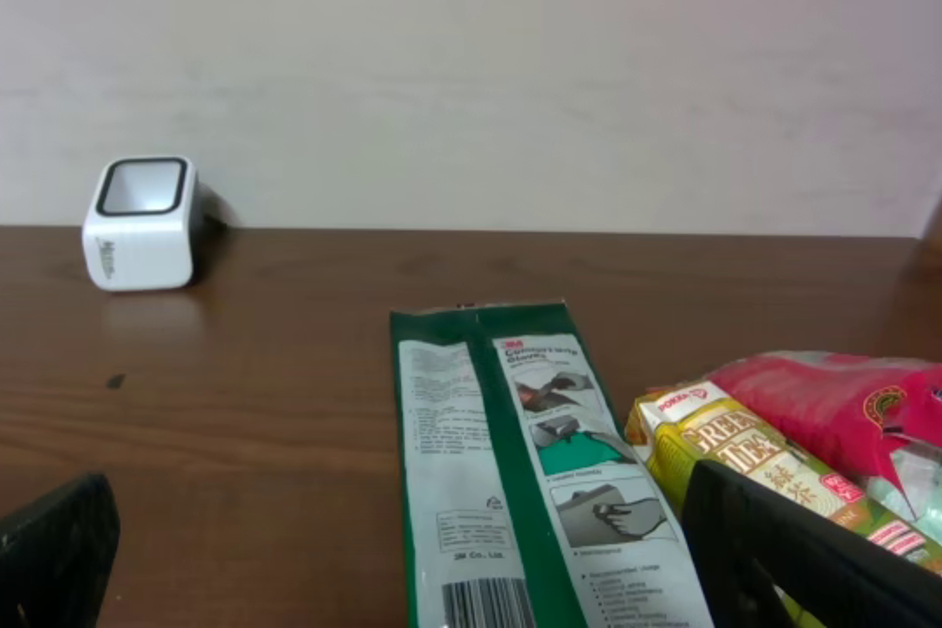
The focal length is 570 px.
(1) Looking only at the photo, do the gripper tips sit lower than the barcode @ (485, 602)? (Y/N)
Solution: N
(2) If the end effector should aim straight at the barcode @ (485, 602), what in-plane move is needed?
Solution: Right: 4.1 centimeters, down: 14.1 centimeters
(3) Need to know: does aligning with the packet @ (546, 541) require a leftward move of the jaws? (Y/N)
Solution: N
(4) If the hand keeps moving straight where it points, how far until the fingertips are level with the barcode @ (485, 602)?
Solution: 9.5 centimeters
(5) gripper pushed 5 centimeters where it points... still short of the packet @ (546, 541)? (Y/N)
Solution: Y
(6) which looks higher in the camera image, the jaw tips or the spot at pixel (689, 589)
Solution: The jaw tips
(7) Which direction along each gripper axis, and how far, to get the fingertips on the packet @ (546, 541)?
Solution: Right: 7.3 centimeters, down: 13.7 centimeters, forward: 12.5 centimeters
